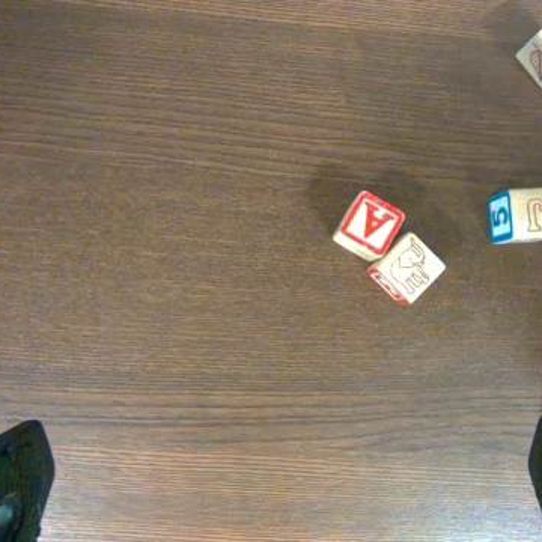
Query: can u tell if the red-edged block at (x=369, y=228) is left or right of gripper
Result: Right.
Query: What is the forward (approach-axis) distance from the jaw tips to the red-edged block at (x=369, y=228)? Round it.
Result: 0.20 m.
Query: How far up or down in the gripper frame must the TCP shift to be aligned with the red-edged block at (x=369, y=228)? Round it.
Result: 0.03 m down.
